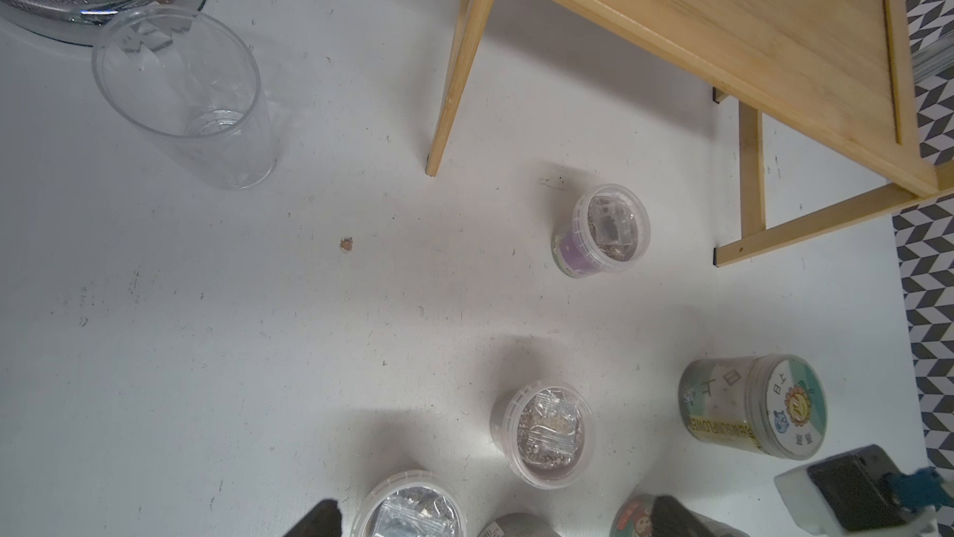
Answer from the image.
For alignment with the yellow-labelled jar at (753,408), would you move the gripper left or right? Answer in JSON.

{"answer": "right"}

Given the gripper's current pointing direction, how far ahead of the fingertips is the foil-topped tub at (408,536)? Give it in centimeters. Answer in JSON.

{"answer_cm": 7.0}

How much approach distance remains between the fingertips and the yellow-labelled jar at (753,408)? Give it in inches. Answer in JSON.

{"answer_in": 6.6}

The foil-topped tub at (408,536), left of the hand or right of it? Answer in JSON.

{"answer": "left"}

